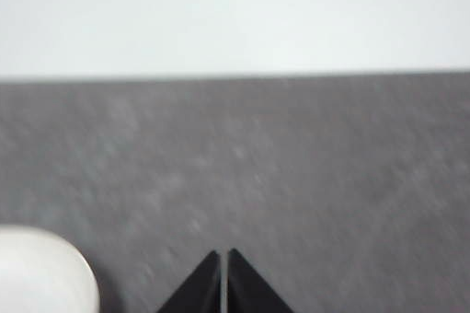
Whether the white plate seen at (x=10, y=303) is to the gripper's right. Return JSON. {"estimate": false}
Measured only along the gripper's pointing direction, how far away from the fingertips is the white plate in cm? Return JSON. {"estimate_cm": 13.9}
